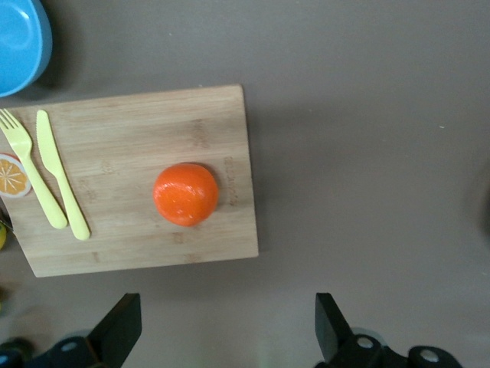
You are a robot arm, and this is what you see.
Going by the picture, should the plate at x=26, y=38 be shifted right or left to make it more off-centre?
left
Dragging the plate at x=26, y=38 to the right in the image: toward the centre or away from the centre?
toward the centre
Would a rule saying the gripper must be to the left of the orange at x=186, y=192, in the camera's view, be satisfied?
no
